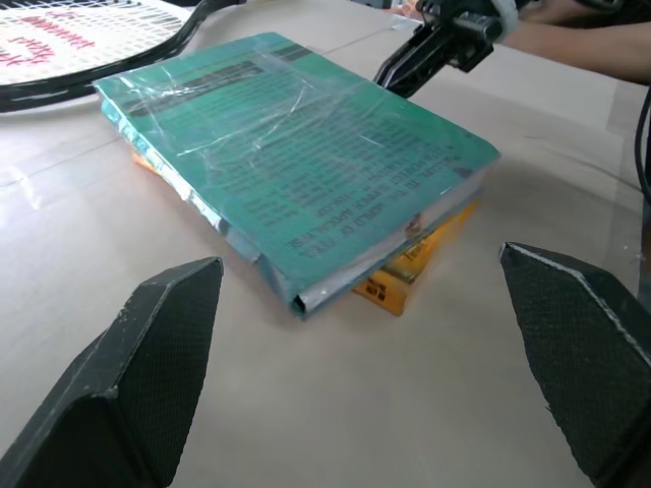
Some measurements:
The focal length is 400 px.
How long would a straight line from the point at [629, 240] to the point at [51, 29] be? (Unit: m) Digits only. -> 0.583
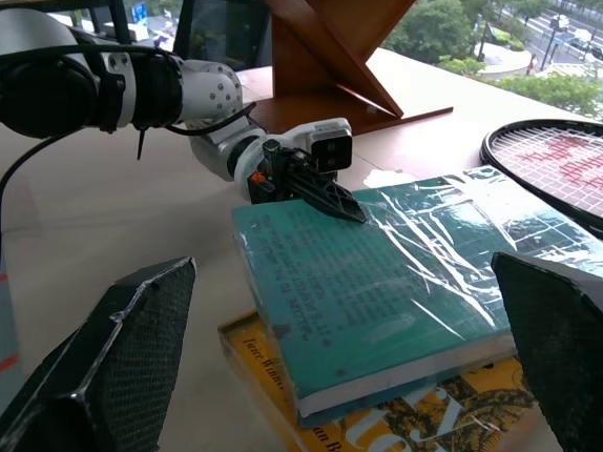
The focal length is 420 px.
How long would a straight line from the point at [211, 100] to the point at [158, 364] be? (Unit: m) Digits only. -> 0.315
